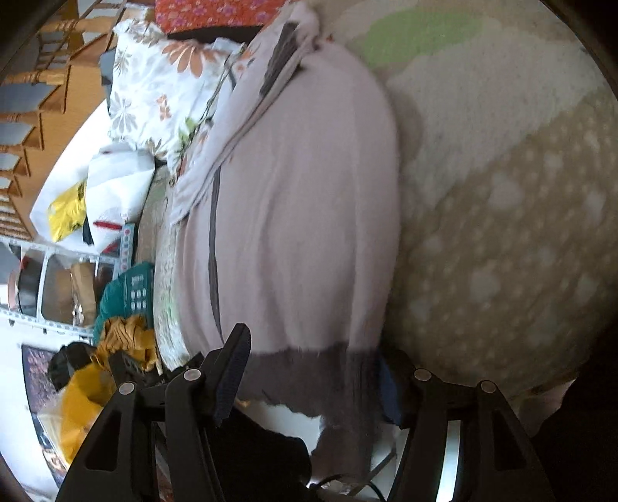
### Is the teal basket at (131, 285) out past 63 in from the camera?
no

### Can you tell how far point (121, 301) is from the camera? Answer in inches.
27.5 in

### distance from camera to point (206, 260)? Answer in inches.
10.5 in

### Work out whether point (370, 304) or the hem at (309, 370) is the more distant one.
the hem at (309, 370)

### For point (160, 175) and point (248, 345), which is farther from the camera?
point (160, 175)

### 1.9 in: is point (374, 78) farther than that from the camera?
yes

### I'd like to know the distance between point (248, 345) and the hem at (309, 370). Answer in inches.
1.6 in

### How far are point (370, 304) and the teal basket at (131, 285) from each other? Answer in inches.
34.0 in

